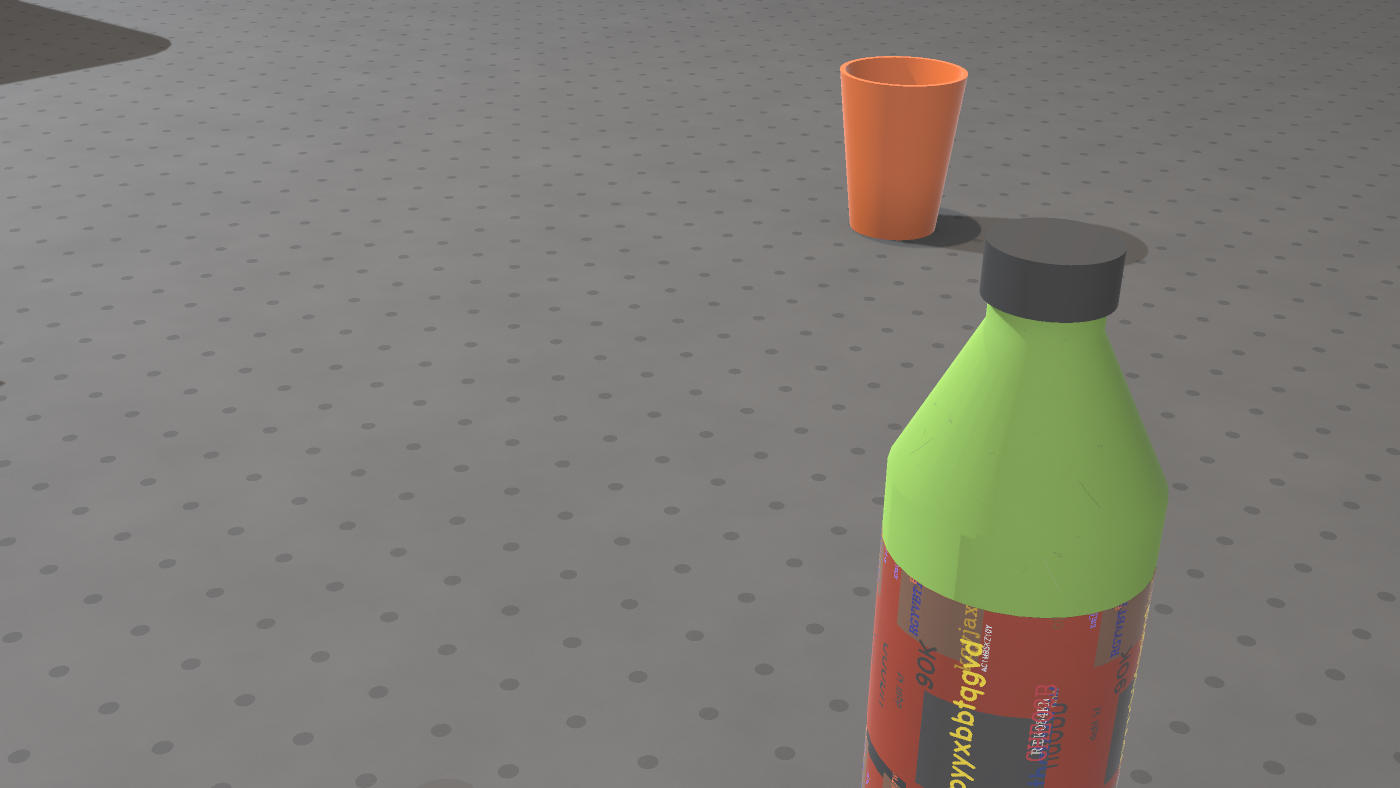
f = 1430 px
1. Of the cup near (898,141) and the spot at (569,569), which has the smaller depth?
The spot at (569,569).
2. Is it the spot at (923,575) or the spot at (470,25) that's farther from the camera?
The spot at (470,25).
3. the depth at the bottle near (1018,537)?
0.308m.
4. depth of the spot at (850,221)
0.879m.
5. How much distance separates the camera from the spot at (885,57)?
0.871m.
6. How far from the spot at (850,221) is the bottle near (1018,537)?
0.587m.
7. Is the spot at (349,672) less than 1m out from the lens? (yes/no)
Yes.
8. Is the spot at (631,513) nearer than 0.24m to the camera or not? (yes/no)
No.
